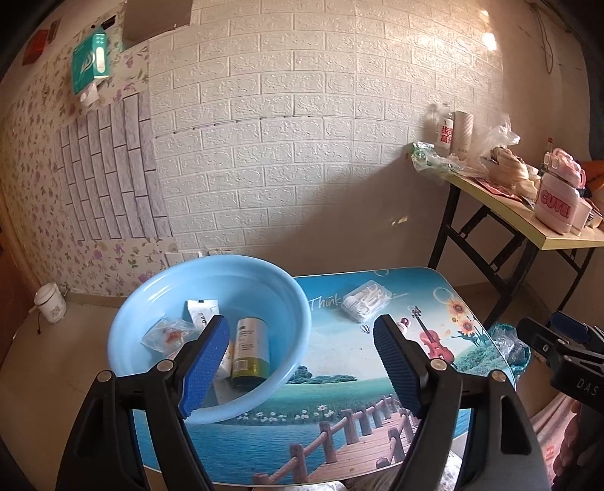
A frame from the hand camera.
range offset the spot at column 389, row 295 behind the light-blue basin seen at column 302, row 332 (cm) = 15.5
the spot at column 304, row 278 or the spot at column 177, row 323 in front = spot at column 177, row 323
the spot at column 312, row 258 vs the spot at column 353, row 442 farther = spot at column 312, row 258
the spot at column 285, row 115 depth from viewpoint (cm) = 63.0
the spot at column 467, row 421 range from camera (cm) = 18.5
